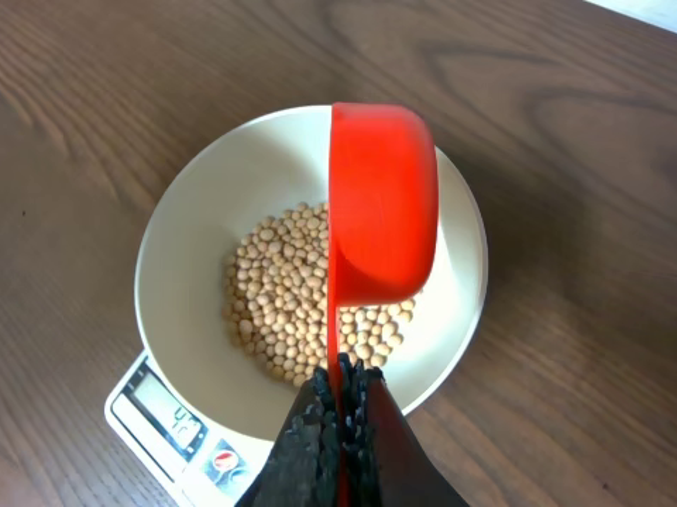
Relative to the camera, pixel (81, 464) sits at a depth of thirty centimetres.
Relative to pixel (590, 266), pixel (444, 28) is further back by eight centimetres.
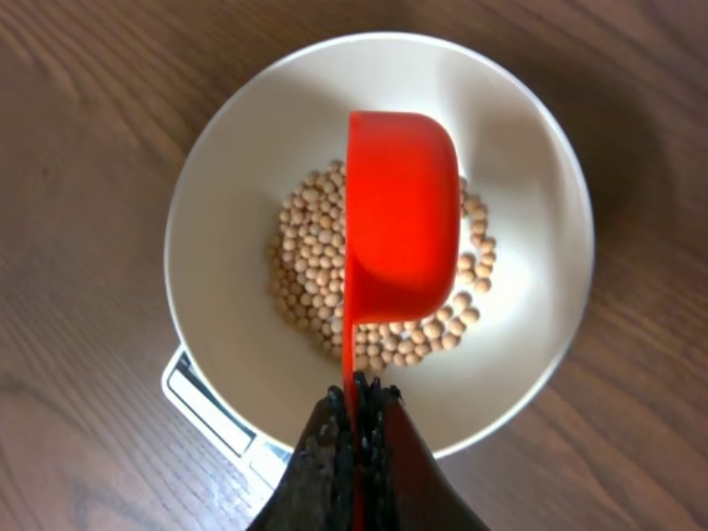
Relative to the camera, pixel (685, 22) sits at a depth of twenty-five centimetres.
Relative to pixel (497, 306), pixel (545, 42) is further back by five centimetres.
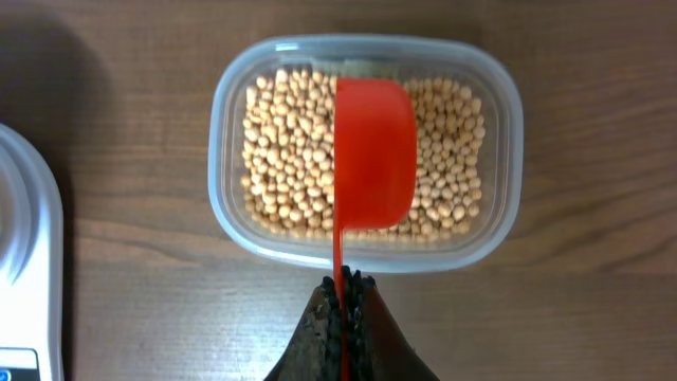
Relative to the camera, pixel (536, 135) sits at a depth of twenty-four centimetres.
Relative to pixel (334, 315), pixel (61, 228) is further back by seventeen centimetres.
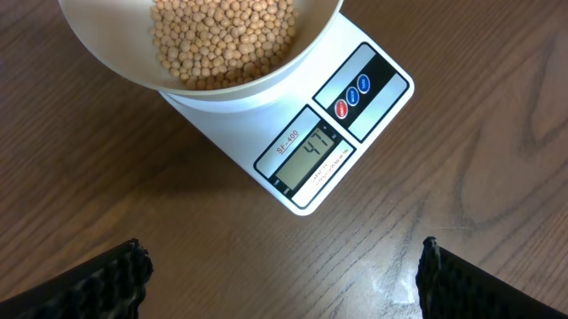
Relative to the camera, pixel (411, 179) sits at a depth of twenty-five centimetres.
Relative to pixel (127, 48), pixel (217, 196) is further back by six centimetres.
